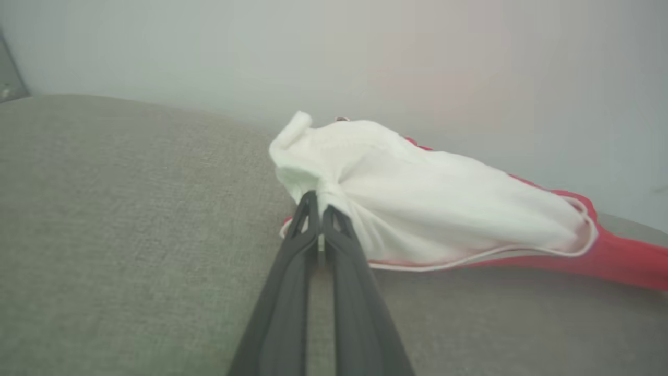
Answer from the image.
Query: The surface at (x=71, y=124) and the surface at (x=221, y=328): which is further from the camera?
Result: surface at (x=71, y=124)
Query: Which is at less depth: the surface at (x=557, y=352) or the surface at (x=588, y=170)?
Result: surface at (x=557, y=352)
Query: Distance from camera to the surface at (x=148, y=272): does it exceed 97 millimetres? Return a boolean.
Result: True
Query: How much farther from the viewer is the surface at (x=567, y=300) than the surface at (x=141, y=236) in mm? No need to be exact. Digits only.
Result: 53
